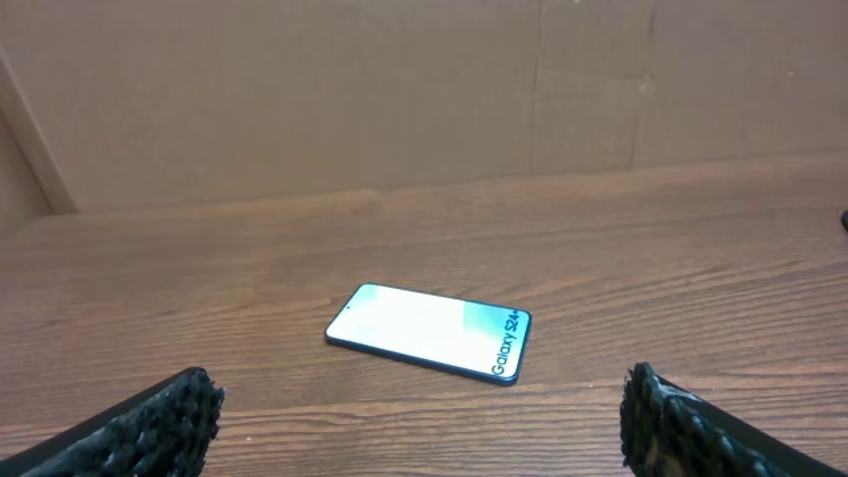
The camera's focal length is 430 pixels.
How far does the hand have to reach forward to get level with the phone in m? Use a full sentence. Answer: The approach-axis offset between the TCP and the phone is 0.204 metres.
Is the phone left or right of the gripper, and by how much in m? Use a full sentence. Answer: The lateral move that lines the hand up with the phone is 0.005 metres right.
